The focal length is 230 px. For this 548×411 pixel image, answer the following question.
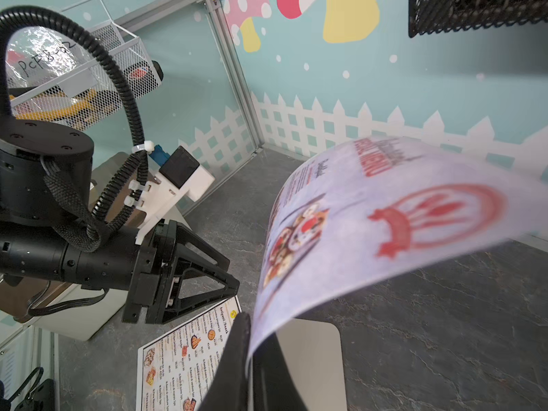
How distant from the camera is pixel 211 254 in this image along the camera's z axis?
0.277 meters

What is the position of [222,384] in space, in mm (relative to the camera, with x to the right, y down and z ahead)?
(-14, 44, 61)

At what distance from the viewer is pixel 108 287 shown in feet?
0.669

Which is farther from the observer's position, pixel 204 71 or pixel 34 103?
pixel 204 71

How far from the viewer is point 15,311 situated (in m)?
0.344

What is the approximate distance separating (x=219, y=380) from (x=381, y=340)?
1.170 ft

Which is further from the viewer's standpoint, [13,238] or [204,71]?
[204,71]

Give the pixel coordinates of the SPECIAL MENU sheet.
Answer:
(390, 228)

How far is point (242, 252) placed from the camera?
0.507 metres

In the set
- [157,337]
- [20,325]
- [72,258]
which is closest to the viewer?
[72,258]

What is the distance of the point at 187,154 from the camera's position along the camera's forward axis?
0.210 meters

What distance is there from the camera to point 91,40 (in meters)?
0.137

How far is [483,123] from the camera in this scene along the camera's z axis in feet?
1.199

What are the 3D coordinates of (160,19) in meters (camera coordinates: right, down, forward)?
(-0.263, -0.399, 0.494)

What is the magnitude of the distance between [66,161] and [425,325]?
17.67 inches

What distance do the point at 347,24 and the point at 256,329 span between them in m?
0.481

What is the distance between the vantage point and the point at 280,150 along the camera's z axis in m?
0.746

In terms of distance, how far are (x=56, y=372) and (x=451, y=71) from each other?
85.0 centimetres
